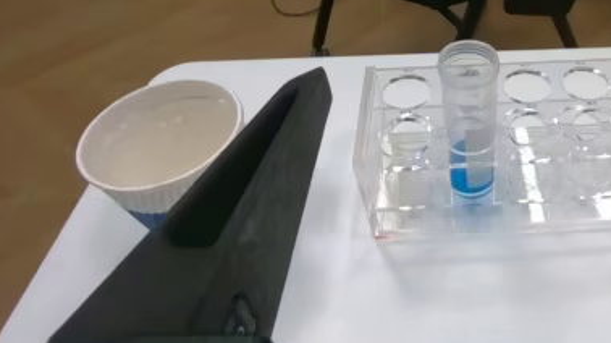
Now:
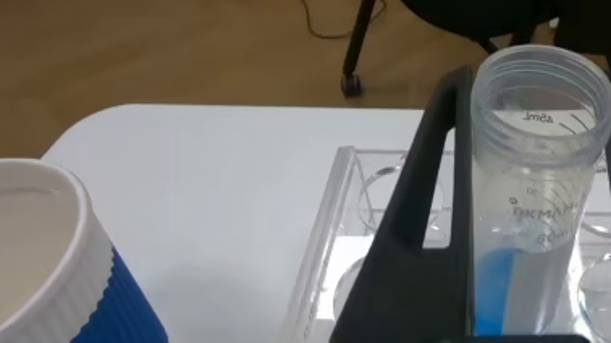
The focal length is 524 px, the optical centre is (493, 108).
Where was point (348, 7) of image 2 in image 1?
out of view
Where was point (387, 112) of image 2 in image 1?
[381, 57]
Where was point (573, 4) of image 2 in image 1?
out of view
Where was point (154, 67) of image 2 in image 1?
[125, 51]
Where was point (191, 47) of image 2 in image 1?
[160, 31]
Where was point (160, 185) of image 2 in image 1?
hidden
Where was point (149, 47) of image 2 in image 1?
[117, 33]
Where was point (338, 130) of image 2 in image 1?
[349, 71]
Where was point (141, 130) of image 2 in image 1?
[205, 79]
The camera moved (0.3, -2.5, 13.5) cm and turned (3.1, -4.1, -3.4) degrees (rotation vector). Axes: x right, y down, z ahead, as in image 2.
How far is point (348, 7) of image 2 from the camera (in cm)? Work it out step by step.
Match in image 1: out of view, so can't triangulate
Depth by eye ≈ 171.6 cm
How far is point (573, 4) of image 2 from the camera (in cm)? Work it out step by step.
Match in image 1: out of view, so can't triangulate
Depth by eye ≈ 78.1 cm
